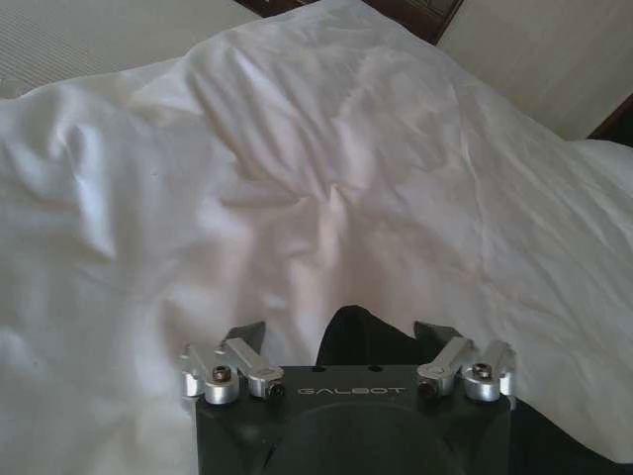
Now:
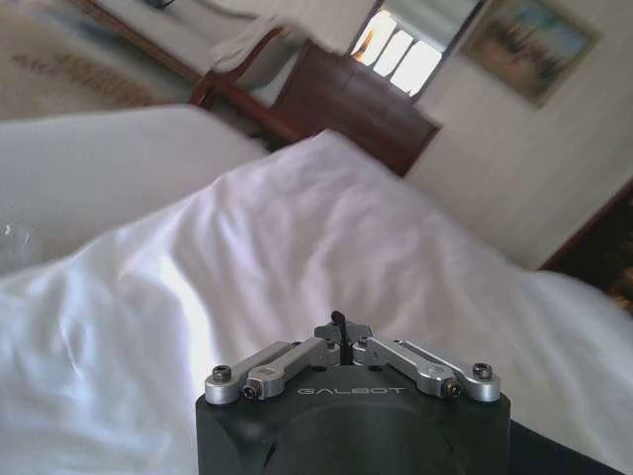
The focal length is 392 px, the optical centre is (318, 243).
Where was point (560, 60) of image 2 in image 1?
out of view
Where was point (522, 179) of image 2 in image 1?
[567, 43]
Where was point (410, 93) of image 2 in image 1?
out of view
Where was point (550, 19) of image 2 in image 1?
out of view
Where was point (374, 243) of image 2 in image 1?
[411, 97]
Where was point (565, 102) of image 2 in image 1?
out of view
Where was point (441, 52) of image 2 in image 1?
out of view
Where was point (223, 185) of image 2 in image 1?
[233, 37]
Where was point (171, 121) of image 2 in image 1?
out of view
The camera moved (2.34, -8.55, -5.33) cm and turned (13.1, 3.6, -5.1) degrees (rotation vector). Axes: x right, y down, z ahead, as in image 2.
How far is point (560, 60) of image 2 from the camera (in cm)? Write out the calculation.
Same point in image 1: out of view, so can't triangulate
Estimated depth ≈ 294.5 cm
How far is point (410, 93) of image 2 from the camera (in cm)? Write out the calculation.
Same point in image 1: out of view, so can't triangulate
Estimated depth ≈ 318.0 cm
